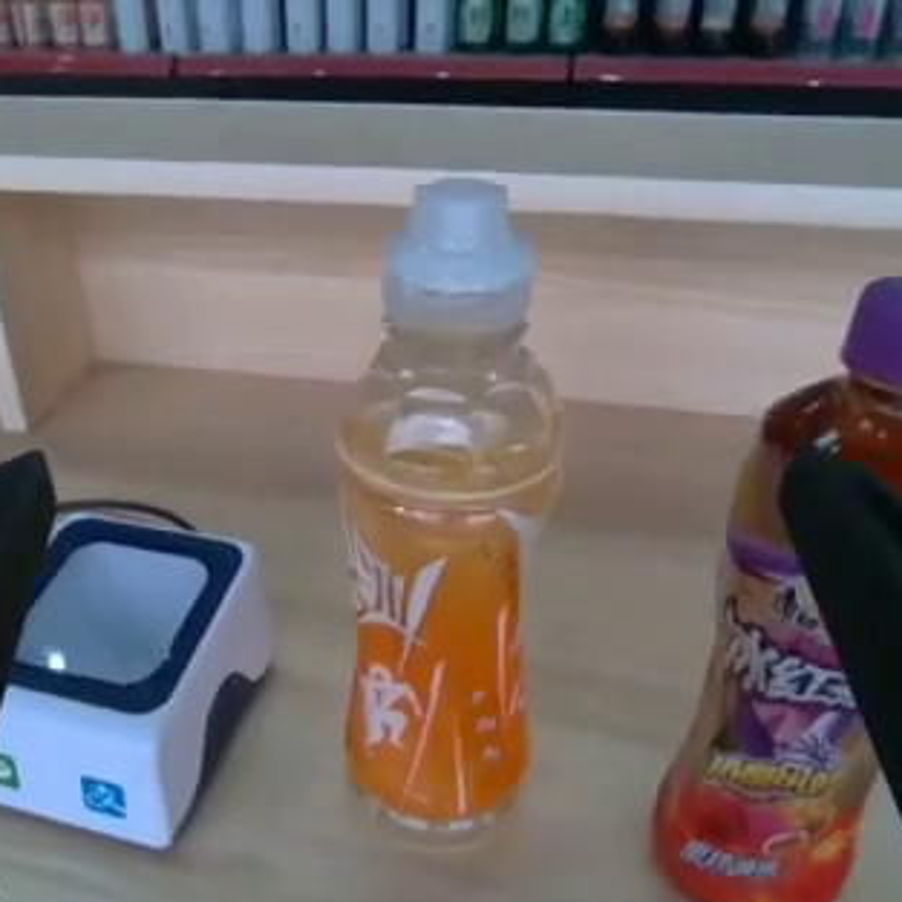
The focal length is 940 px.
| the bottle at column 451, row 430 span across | 6 centimetres |
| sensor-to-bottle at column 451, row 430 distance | 25 centimetres |
